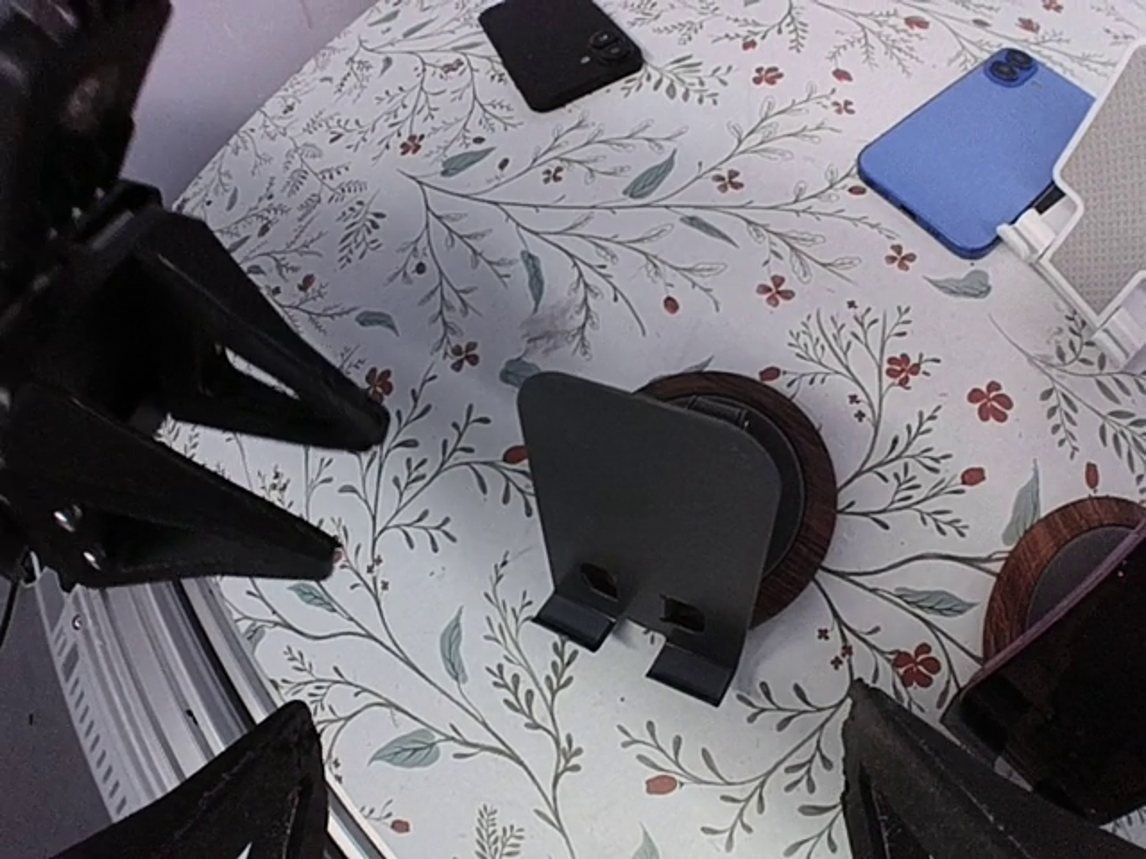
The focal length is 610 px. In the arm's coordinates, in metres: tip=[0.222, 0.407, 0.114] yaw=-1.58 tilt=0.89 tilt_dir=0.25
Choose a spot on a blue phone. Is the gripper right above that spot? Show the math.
Blue phone: pixel (964, 165)
Where the gripper would land: (679, 702)
Error right in the image: about 0.149 m
Error up in the image: about 0.194 m
Image right, in the arm's axes = (cos(yaw), sin(yaw)) = (cos(-1.58), sin(-1.58)) = (-0.009, -1.000)
Image up, in the arm's axes = (-sin(yaw), cos(yaw)) = (1.000, -0.009)
Move = error right * image right + error up * image up = 0.149 * (-0.009, -1.000) + 0.194 * (1.000, -0.009) = (0.193, -0.151) m
Goal = tip + move = (0.222, 0.407) + (0.193, -0.151) = (0.415, 0.256) m
Distance to move = sqrt(0.193^2 + (-0.151)^2) = 0.245 m
Lined up (within 0.02 m)? 0.245 >= 0.02, so no
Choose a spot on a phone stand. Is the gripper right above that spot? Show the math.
Phone stand: pixel (686, 491)
Where the gripper would land: (679, 702)
Error right in the image: about 0.016 m
Error up in the image: about 0.052 m
Image right, in the arm's axes = (cos(yaw), sin(yaw)) = (cos(-1.58), sin(-1.58)) = (-0.009, -1.000)
Image up, in the arm's axes = (-sin(yaw), cos(yaw)) = (1.000, -0.009)
Move = error right * image right + error up * image up = 0.016 * (-0.009, -1.000) + 0.052 * (1.000, -0.009) = (0.052, -0.016) m
Goal = tip + move = (0.222, 0.407) + (0.052, -0.016) = (0.274, 0.391) m
Distance to move = sqrt(0.052^2 + (-0.016)^2) = 0.054 m
Lined up (within 0.02 m)? 0.054 >= 0.02, so no
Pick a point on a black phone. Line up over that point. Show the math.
Black phone: pixel (563, 49)
Where the gripper would land: (679, 702)
Error right in the image: about -0.031 m
Error up in the image: about 0.339 m
Image right, in the arm's axes = (cos(yaw), sin(yaw)) = (cos(-1.58), sin(-1.58)) = (-0.009, -1.000)
Image up, in the arm's axes = (-sin(yaw), cos(yaw)) = (1.000, -0.009)
Move = error right * image right + error up * image up = -0.031 * (-0.009, -1.000) + 0.339 * (1.000, -0.009) = (0.339, 0.028) m
Goal = tip + move = (0.222, 0.407) + (0.339, 0.028) = (0.561, 0.435) m
Distance to move = sqrt(0.339^2 + 0.028^2) = 0.340 m
Already lined up (within 0.02 m)? 0.340 >= 0.02, so no
